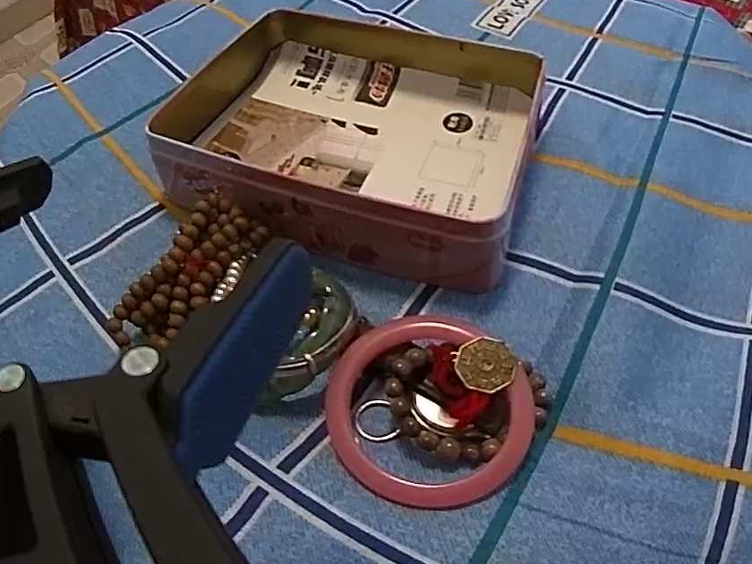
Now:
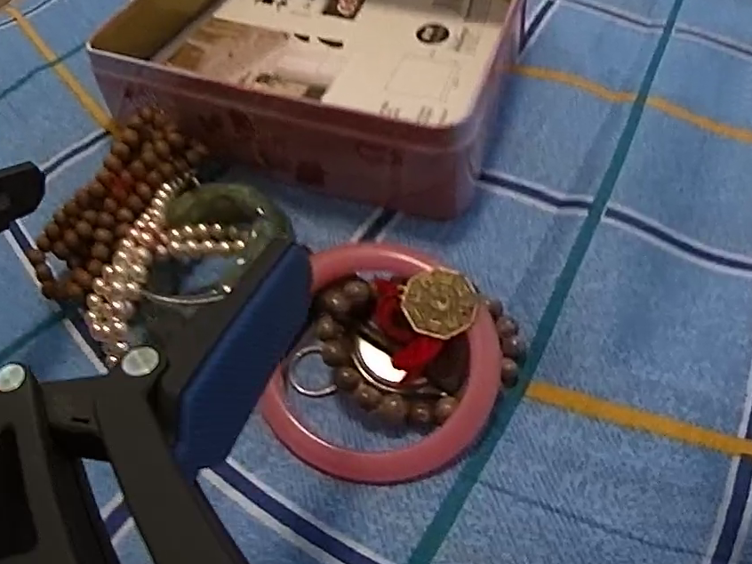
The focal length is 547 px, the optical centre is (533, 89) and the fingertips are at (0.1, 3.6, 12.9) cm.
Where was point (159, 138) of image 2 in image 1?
[226, 221]
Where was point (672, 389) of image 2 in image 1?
[671, 430]
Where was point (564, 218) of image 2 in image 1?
[579, 291]
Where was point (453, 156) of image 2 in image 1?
[490, 244]
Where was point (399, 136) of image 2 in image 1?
[443, 228]
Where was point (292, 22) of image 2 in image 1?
[328, 107]
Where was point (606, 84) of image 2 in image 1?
[613, 170]
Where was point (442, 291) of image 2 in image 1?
[487, 355]
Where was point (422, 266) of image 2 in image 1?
[467, 334]
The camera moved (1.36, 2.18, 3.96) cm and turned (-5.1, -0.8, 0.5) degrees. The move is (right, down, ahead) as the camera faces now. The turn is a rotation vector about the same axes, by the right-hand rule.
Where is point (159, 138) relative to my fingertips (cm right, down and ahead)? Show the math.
Match in image 1: (226, 221)
Lens distortion: too large to triangulate
Depth by eye ≈ 18.0 cm
Right of the camera ≈ -14.9 cm
Down from the camera ≈ 1.9 cm
Offset = (right, down, depth) - fingertips = (-14.9, 1.9, 18.0) - (0.1, 3.6, 12.9) = (-15.0, -1.7, 5.1) cm
Between the fingers? no
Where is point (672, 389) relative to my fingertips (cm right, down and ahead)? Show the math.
Match in image 1: (671, 430)
Lens distortion: too large to triangulate
Depth by eye ≈ 15.1 cm
Right of the camera ≈ 4.4 cm
Down from the camera ≈ 9.5 cm
Offset = (right, down, depth) - fingertips = (4.4, 9.5, 15.1) - (0.1, 3.6, 12.9) = (4.3, 5.9, 2.2) cm
Between the fingers? no
